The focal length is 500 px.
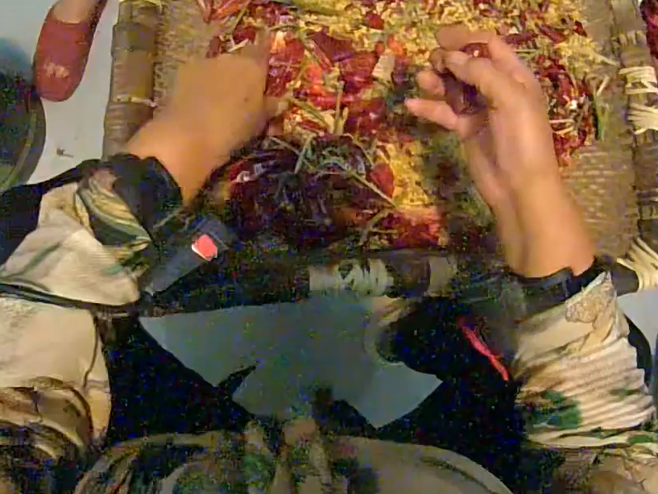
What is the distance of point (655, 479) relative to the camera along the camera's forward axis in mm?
254

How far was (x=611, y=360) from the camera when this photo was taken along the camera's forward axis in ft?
0.998

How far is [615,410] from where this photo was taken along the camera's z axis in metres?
0.301

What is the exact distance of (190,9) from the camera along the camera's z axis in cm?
44.1

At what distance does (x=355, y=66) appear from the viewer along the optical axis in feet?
1.545

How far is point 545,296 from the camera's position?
12.41 inches

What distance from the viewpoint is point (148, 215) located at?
0.974ft

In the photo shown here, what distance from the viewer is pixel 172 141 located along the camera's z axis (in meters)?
0.315
